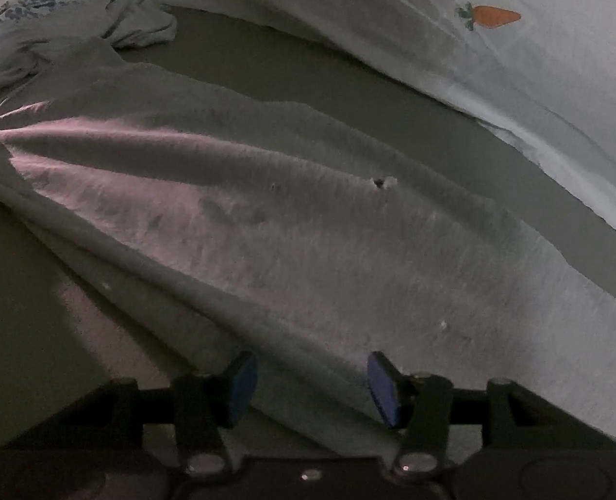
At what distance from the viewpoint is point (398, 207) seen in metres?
0.268

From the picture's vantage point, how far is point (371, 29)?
40.6 centimetres

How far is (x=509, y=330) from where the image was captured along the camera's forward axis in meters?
0.232

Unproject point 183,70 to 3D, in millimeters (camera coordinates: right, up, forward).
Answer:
(-151, 219, 379)

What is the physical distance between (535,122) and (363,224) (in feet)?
1.067

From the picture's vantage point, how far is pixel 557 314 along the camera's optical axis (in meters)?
0.250

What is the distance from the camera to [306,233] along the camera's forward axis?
24.1 centimetres

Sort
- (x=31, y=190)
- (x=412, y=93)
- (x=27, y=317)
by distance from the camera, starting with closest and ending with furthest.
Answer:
1. (x=27, y=317)
2. (x=31, y=190)
3. (x=412, y=93)

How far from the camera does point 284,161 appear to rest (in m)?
0.260

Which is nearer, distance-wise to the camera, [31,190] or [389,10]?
[31,190]

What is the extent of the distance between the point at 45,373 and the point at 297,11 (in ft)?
1.708

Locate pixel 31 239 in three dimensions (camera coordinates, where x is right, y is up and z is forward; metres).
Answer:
(-0.199, 0.011, 0.203)

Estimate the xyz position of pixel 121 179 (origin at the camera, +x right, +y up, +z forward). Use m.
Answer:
(-0.143, 0.056, 0.247)

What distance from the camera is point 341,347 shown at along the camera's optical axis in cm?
19.8

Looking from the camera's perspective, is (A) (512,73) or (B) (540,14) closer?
(B) (540,14)

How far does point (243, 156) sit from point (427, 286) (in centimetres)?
16.1

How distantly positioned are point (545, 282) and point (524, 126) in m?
0.247

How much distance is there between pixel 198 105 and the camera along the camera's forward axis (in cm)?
31.4

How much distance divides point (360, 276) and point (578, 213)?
1.247 ft

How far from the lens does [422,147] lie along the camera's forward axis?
361 mm

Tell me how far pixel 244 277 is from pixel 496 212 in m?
0.238

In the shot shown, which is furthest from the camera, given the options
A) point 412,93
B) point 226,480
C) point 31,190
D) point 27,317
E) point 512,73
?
point 412,93

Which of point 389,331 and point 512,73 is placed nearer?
point 389,331
